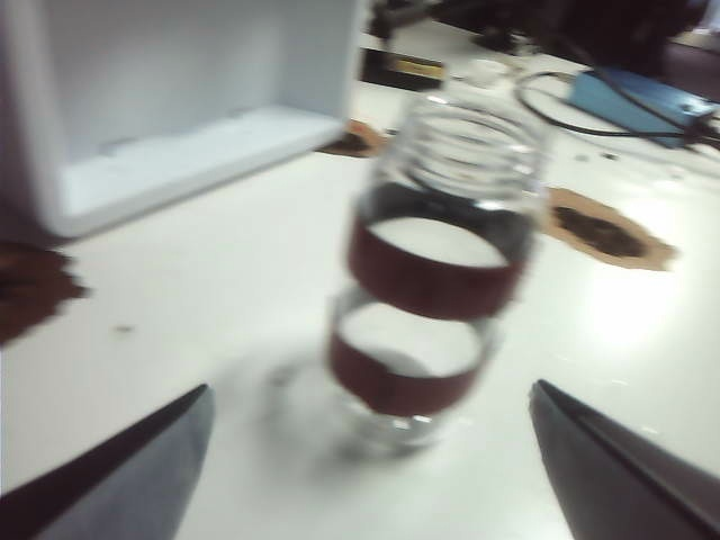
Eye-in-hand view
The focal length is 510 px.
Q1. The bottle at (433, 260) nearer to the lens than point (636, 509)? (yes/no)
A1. no

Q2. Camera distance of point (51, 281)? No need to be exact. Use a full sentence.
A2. Seen from the camera, point (51, 281) lies at a depth of 270mm.

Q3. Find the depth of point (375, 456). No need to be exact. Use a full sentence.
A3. The distance between the camera and point (375, 456) comes out to 219mm.

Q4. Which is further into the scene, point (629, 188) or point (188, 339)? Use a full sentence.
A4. Out of point (629, 188) and point (188, 339), the one further from the camera is point (629, 188).

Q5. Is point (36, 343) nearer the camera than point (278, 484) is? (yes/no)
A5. no

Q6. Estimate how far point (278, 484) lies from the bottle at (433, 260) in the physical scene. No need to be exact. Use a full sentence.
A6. Taking depth into account, the bottle at (433, 260) and point (278, 484) are 114mm apart.

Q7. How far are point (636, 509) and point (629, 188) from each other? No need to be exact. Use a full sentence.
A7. The distance separating point (636, 509) and point (629, 188) is roughly 431mm.

